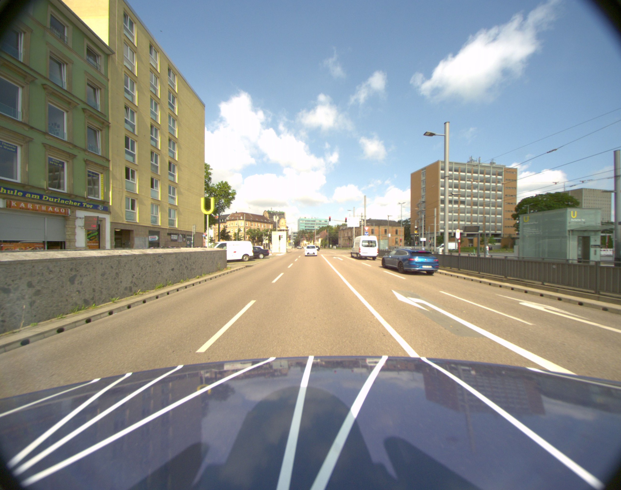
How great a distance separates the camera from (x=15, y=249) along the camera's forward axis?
12.3 m

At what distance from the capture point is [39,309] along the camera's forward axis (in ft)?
13.9

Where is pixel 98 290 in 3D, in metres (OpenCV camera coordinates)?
(-5.26, 1.05, 5.37)

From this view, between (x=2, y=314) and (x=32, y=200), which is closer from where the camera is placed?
(x=2, y=314)

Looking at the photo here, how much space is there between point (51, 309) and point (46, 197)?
1487 centimetres

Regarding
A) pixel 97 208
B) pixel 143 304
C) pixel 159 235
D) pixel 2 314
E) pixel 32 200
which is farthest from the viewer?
pixel 159 235

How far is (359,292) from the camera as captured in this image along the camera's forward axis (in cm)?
780

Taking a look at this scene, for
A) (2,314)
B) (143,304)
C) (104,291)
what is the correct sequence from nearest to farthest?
1. (2,314)
2. (104,291)
3. (143,304)

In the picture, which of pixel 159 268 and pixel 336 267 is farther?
pixel 336 267

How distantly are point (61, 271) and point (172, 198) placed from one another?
2481 centimetres

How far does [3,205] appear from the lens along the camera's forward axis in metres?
11.5

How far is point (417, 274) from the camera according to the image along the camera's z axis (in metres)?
10.2

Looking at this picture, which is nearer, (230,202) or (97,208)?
(97,208)

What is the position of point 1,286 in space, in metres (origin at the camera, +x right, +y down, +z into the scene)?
(-5.27, 0.67, 3.71)

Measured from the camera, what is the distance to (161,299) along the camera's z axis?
6.84 m

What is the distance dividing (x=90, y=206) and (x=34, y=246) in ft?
13.7

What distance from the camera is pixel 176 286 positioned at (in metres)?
8.45

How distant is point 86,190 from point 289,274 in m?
18.0

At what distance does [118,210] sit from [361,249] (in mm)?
21844

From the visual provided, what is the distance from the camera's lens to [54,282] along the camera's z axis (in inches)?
176

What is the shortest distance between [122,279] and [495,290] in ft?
41.8

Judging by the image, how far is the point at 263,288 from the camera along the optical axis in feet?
27.8

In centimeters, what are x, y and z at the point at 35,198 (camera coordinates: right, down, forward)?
(-1629, -287, 1286)
